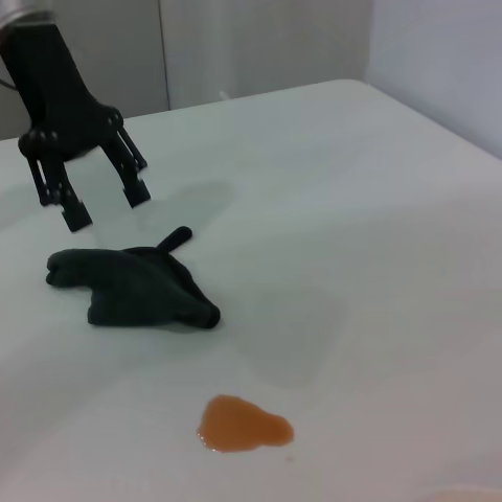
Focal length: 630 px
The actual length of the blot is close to 53mm.
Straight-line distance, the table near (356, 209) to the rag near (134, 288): 237mm.
